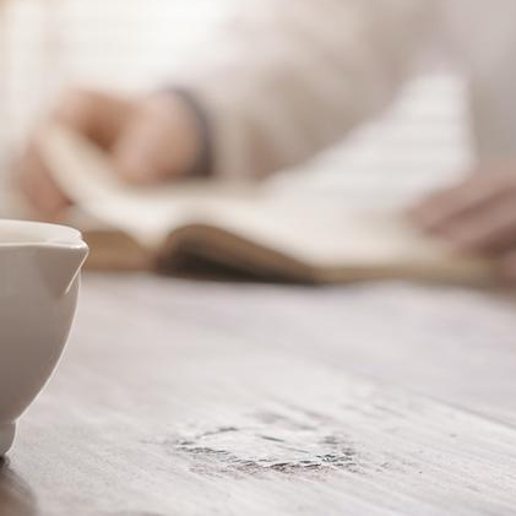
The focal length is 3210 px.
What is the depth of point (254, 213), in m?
1.750
